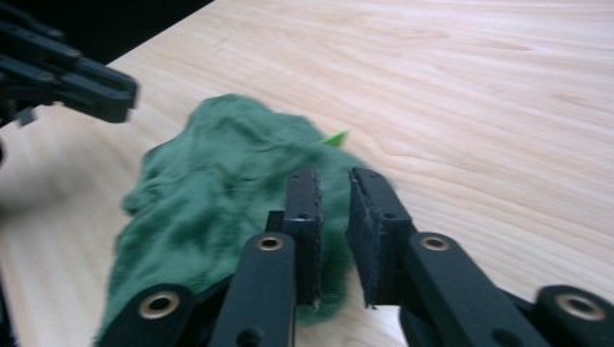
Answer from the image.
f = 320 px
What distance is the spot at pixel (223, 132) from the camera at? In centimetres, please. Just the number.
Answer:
18.5
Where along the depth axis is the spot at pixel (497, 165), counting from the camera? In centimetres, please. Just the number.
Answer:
19.8
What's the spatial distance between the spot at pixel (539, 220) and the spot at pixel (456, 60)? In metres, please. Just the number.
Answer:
0.167
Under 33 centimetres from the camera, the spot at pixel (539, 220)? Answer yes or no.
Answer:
yes
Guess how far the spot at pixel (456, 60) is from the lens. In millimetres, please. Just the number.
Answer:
278
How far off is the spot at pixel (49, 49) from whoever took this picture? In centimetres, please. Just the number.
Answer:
20.7
